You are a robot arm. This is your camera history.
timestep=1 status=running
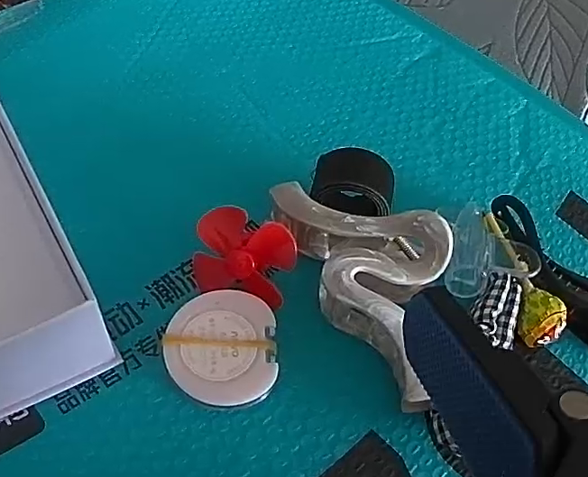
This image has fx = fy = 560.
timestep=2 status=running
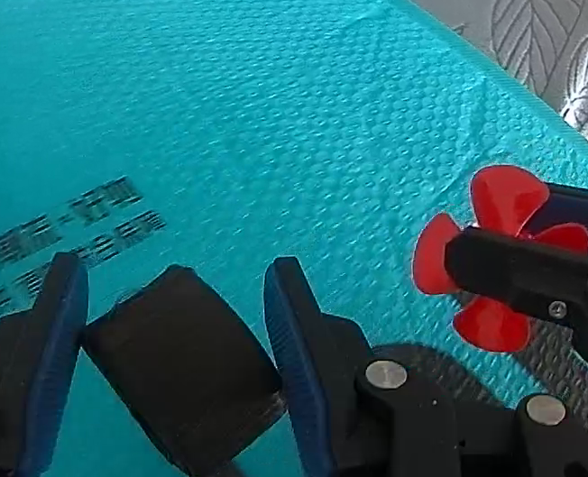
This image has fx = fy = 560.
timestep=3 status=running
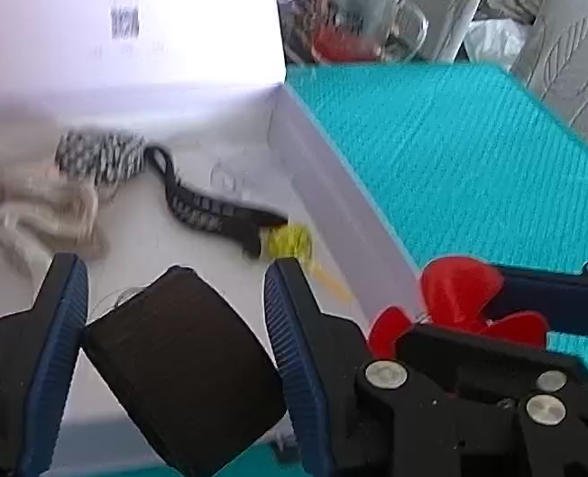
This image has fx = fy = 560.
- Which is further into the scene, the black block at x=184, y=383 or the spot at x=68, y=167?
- The spot at x=68, y=167
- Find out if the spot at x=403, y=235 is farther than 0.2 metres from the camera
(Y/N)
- Y
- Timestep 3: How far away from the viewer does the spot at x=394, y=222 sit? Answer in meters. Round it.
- 0.38 metres
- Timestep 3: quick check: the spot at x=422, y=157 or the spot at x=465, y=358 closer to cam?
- The spot at x=465, y=358
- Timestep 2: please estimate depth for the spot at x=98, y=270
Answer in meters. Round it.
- 0.21 metres
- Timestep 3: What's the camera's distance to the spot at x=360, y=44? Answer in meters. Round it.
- 0.50 metres
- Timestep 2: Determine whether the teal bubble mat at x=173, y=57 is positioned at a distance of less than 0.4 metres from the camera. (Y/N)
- Y
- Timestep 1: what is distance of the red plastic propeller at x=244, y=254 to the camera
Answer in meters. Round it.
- 0.25 metres
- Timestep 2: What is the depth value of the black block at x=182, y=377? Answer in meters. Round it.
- 0.11 metres
